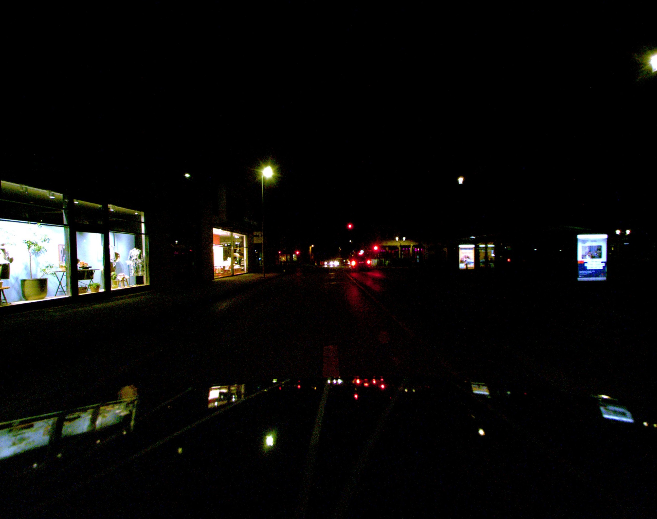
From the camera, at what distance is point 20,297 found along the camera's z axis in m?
6.73

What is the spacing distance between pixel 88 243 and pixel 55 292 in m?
1.96

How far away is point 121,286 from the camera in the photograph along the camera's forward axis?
9.31m

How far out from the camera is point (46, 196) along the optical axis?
7068mm

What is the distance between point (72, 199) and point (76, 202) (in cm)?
13

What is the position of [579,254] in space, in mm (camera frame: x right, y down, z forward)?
(10078, -297, 9307)

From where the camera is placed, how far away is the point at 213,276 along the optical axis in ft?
50.9

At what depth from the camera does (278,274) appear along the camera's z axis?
21908 mm

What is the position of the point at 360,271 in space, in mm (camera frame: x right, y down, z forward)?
(3266, 1001, 24918)

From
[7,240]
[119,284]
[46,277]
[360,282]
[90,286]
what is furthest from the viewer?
[360,282]

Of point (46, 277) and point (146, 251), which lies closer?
point (46, 277)

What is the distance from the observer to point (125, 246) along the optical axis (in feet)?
33.0

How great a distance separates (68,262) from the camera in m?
7.23

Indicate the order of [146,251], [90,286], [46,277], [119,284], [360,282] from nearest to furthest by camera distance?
[46,277] → [90,286] → [119,284] → [146,251] → [360,282]

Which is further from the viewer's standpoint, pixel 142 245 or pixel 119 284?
pixel 142 245

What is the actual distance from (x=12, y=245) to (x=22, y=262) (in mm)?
553

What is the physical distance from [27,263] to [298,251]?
1732 inches

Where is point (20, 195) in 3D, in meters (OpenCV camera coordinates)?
(-8.52, -1.84, 6.36)

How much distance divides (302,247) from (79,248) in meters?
46.3

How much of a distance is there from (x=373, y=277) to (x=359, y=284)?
3976 mm

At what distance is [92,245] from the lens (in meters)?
8.69

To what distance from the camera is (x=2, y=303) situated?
6382mm

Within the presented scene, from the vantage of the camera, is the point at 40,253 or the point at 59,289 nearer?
the point at 40,253
